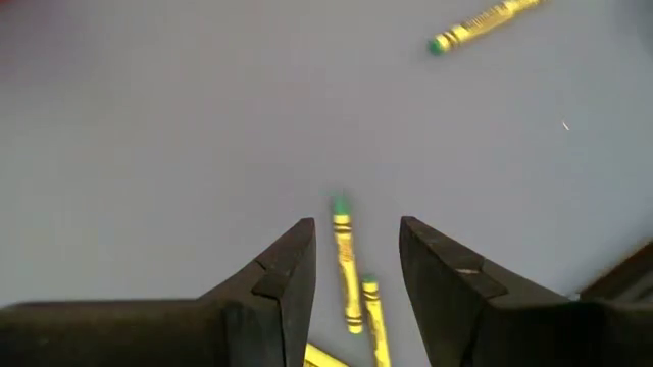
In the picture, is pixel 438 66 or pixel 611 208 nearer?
pixel 438 66

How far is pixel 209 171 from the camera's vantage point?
0.621ft

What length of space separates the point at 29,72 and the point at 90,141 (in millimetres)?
43

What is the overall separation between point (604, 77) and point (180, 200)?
283mm

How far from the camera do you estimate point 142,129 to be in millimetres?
181

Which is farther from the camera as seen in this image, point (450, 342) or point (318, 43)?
point (318, 43)

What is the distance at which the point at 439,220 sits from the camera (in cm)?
21.4

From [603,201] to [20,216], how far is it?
14.33 inches

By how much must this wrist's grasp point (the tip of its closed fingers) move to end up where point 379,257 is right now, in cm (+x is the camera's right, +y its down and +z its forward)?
(2.3, 2.9, 10.2)

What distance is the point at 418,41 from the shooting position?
198 mm

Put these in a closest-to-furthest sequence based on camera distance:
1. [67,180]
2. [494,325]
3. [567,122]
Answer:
[494,325]
[67,180]
[567,122]

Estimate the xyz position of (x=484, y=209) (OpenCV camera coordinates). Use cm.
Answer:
(10.4, 1.7, 21.8)

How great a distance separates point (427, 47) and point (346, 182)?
0.10m

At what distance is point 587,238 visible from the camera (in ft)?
0.76

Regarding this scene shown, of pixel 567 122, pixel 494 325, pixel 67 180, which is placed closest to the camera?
pixel 494 325

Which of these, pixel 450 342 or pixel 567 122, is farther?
pixel 567 122

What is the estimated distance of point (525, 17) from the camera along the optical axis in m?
0.20

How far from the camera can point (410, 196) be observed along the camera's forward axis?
209mm

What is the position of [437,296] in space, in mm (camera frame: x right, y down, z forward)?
(25, 26, 76)

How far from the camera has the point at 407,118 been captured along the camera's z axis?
0.665 ft

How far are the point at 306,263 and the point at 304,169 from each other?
11.8 cm

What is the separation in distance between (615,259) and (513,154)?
11.6 cm

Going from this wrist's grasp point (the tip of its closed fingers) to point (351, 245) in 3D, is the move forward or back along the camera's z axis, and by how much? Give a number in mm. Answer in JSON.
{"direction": "forward", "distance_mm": 95}

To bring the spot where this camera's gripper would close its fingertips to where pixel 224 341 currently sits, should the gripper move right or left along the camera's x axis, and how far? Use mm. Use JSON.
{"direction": "left", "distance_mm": 22}

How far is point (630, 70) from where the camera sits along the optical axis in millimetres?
221

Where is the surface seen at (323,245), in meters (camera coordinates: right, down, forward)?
(-0.002, 0.038, 0.204)

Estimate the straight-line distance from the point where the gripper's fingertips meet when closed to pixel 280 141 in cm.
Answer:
10.1
